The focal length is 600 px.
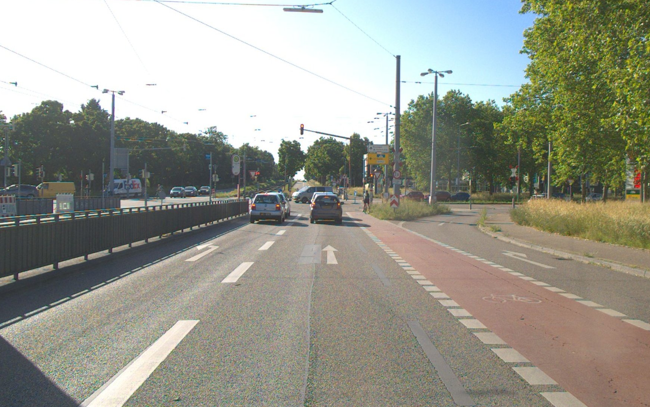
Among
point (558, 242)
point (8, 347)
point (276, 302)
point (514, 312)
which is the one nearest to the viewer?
point (8, 347)

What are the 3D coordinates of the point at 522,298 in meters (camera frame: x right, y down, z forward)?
(3.06, 1.41, 9.31)

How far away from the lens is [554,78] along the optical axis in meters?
32.8

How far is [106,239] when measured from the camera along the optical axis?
44.7 feet

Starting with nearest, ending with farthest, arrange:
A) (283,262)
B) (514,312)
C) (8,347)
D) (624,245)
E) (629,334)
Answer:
(8,347), (629,334), (514,312), (283,262), (624,245)

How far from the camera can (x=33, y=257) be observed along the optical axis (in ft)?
33.5

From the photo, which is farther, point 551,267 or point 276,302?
point 551,267

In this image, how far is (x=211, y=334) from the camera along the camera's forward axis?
676cm

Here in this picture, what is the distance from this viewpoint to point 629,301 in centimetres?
928

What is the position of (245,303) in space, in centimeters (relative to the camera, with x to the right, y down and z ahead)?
(-113, 135, 862)

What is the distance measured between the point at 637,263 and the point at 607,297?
4.94 meters

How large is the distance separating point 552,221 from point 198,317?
20039 millimetres

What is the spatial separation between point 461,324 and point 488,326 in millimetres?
360

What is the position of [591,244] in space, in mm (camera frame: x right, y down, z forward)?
(8291, 1221, 18606)

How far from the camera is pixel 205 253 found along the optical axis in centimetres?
1544

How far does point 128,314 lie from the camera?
7.82 metres

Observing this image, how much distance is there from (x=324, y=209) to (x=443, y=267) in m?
18.2

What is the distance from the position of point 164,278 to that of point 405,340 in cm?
577

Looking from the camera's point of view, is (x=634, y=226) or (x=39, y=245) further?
(x=634, y=226)

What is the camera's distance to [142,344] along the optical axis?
633 centimetres

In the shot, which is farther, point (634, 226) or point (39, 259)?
point (634, 226)

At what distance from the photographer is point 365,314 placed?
7978mm

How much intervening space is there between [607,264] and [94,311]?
11.6m
